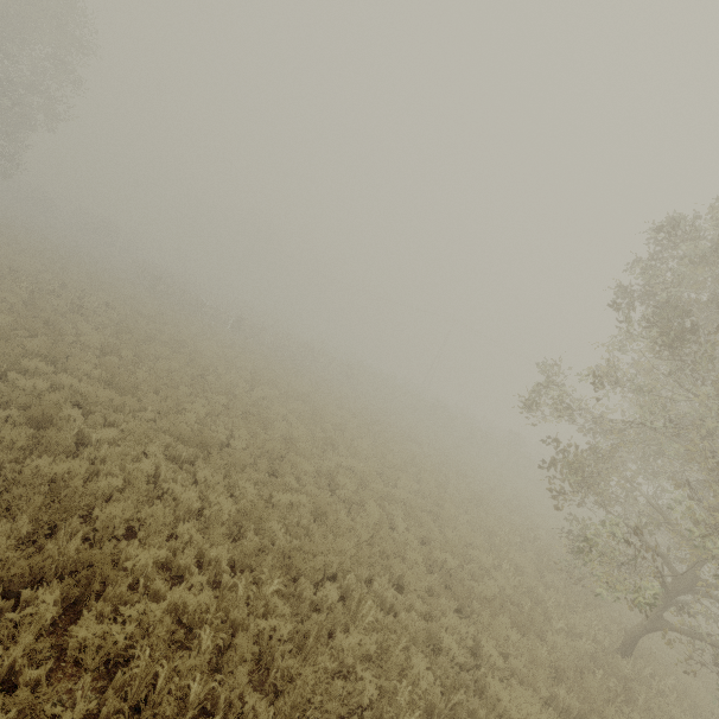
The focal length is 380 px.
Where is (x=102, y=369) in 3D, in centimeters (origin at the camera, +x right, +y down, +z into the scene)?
(-790, 31, 1148)

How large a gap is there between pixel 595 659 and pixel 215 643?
9244 millimetres

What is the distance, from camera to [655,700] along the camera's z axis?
25.5 feet

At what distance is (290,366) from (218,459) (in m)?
18.7

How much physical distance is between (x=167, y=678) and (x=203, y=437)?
617 cm

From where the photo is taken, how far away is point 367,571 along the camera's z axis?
26.1 feet

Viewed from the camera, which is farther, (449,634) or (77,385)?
(77,385)

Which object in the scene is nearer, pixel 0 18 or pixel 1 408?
pixel 1 408

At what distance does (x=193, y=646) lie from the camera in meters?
4.76

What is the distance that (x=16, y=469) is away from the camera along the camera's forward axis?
6372 millimetres

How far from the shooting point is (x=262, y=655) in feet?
17.9

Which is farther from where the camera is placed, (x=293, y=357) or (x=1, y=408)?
(x=293, y=357)

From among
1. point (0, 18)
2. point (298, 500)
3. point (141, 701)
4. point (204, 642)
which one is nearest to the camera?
point (141, 701)

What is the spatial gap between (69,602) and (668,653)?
1565cm

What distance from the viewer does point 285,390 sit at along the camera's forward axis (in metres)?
19.4

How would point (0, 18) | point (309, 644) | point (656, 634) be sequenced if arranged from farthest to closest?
1. point (0, 18)
2. point (656, 634)
3. point (309, 644)

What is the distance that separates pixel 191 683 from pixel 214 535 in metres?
2.78

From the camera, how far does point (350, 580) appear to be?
7.46m

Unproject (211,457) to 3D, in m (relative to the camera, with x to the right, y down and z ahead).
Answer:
(-3.57, 2.36, 9.05)

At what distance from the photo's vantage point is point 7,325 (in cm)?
1156

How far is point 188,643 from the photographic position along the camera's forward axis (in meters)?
5.10
